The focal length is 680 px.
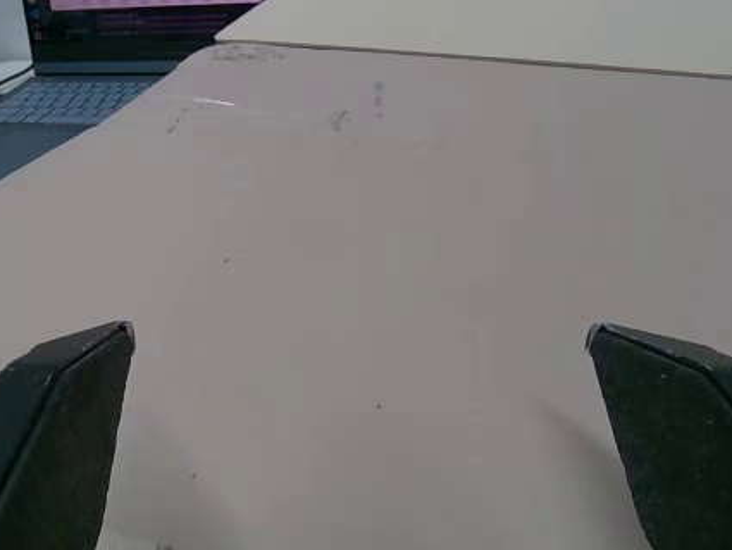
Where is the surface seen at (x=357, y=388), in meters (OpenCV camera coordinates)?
(-0.002, 0.022, 0.135)

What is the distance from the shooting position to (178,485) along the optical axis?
0.375 ft

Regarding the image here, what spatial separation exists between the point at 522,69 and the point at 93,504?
247mm

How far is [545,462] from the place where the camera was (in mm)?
117

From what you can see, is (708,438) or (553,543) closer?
(708,438)

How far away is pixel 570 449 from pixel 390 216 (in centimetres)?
9.1

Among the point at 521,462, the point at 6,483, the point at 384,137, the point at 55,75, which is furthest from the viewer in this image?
the point at 55,75

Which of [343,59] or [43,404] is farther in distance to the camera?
[343,59]

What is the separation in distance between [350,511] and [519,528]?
2.7 cm

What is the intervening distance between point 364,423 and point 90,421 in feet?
0.19

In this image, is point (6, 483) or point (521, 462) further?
point (521, 462)

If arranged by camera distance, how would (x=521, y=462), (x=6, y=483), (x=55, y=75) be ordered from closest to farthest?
(x=6, y=483)
(x=521, y=462)
(x=55, y=75)

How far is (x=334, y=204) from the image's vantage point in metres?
0.20

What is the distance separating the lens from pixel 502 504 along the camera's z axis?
111mm

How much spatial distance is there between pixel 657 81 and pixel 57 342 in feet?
0.80

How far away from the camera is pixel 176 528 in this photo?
0.11 metres

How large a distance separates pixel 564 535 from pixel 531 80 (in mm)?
205

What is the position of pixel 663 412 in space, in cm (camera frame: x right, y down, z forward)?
(3.7, 1.7, 8.7)

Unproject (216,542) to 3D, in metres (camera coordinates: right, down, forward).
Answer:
(-0.024, 0.043, 0.106)

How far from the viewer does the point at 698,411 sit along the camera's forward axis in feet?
0.26

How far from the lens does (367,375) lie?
13.8 cm

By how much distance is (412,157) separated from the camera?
8.75 inches

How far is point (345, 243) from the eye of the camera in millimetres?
181
